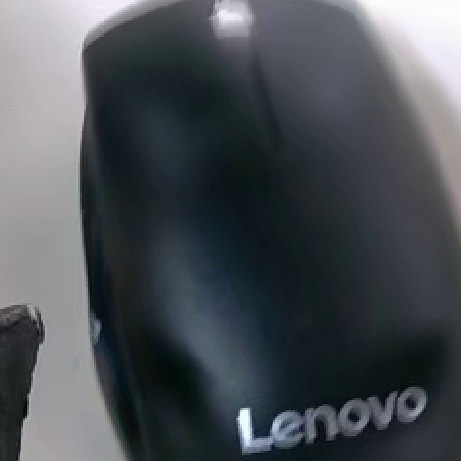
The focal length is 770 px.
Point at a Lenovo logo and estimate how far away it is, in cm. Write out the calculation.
Pixel: (327, 422)
Edge pixels: (238, 432), (424, 408)
Size in pixels = sqrt((424 - 238)^2 + (432 - 408)^2) = 188 px
Real size ≈ 2.9 cm
Distance = focal length * real size / size in pixels = 770 * 2.9 / 188 = 11.9 cm
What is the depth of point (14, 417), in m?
0.085
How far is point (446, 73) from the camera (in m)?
0.177
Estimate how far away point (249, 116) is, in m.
0.127
